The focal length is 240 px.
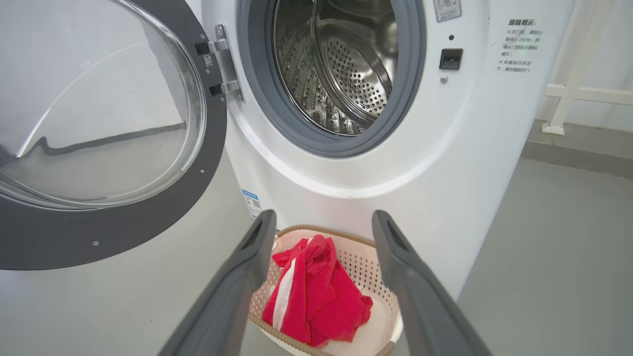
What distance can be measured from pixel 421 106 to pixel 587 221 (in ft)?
2.465

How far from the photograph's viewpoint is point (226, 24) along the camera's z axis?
452 mm

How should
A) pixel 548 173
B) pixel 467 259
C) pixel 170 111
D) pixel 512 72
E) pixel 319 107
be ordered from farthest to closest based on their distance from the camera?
pixel 548 173
pixel 319 107
pixel 170 111
pixel 467 259
pixel 512 72

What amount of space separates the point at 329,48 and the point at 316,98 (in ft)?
0.520

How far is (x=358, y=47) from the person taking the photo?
0.691 metres

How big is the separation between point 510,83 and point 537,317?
0.508m

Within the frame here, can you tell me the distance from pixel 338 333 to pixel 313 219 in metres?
0.253

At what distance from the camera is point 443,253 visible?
0.424 m

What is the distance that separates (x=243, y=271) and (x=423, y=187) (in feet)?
1.165

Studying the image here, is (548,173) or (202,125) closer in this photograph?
(202,125)

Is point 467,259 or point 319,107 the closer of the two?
point 467,259

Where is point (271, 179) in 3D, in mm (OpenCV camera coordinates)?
(-109, -51, 609)

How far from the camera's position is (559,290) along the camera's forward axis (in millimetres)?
525

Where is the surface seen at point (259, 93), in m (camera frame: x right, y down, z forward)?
(-0.114, -0.220, 0.499)

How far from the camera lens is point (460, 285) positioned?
17.46 inches

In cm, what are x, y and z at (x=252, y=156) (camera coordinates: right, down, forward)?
(-15.6, -10.6, 60.2)

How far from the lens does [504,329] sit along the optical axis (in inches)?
18.81

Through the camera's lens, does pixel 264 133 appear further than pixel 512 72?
Yes

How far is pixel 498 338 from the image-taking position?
0.468 metres

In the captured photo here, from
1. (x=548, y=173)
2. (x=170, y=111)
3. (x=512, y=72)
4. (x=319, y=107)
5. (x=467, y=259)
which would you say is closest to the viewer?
(x=512, y=72)

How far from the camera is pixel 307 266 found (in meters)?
0.437

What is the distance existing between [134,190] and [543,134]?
1370mm

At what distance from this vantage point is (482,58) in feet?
0.852
